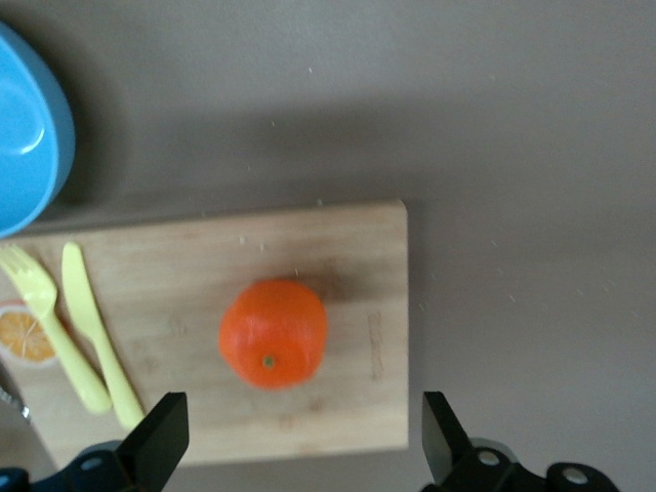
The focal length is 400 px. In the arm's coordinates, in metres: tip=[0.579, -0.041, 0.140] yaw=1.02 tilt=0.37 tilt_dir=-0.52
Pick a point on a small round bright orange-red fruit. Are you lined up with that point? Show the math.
Small round bright orange-red fruit: at (274, 332)
Spot straight below the gripper: (313, 255)
Error right in the image ≈ -0.023 m
Error up in the image ≈ -0.024 m
Image right, in the arm's axes = (cos(yaw), sin(yaw)) = (cos(1.02), sin(1.02)) = (0.523, 0.852)
Image up, in the arm's axes = (-sin(yaw), cos(yaw)) = (-0.852, 0.523)
Move = error right × image right + error up × image up = -0.023 × (0.523, 0.852) + (-0.024) × (-0.852, 0.523) = (0.008, -0.032) m
New position = tip + move = (0.579, -0.041) + (0.008, -0.032) = (0.587, -0.073) m
Distance to move = √(0.008² + (-0.032)²) = 0.033 m
Lined up (within 0.02 m)? 0.033 ≥ 0.02, so no
